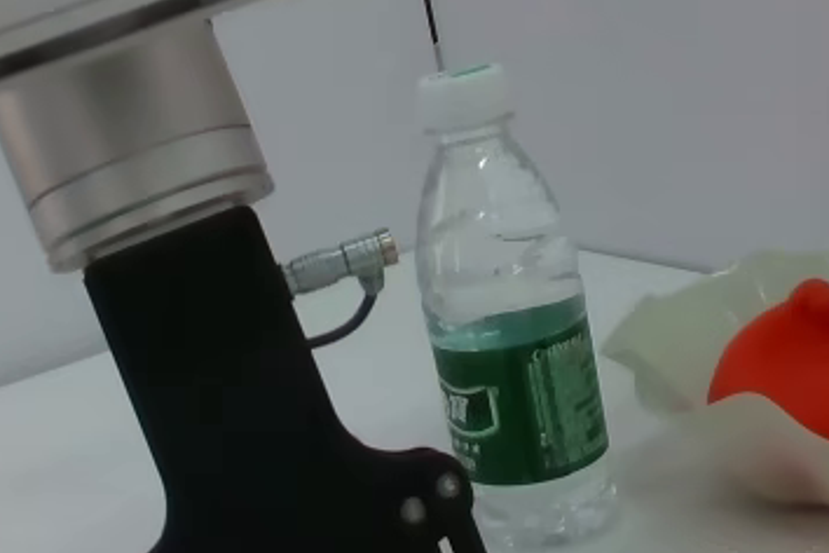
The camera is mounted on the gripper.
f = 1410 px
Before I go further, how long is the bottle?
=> 18 cm
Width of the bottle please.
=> 6 cm
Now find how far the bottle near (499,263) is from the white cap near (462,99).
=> 6 cm
